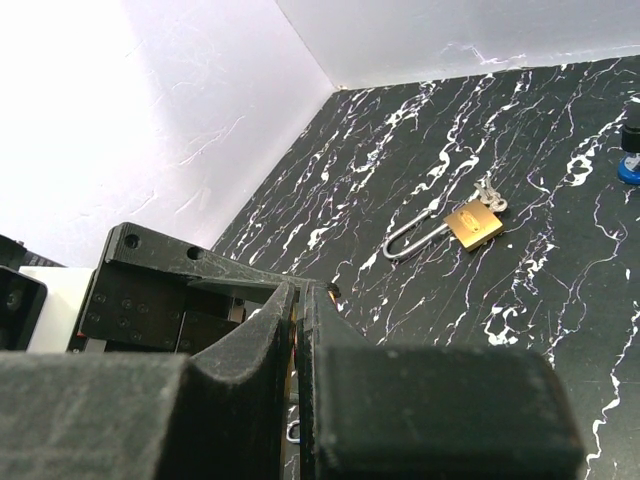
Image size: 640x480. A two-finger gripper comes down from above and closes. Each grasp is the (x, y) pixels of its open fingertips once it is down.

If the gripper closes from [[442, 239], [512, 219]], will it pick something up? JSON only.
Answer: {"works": true}

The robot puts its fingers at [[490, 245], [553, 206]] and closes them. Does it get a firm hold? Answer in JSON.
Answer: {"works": false, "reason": "slips"}

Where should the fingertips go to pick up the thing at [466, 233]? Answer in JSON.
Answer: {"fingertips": [[448, 243], [501, 210]]}

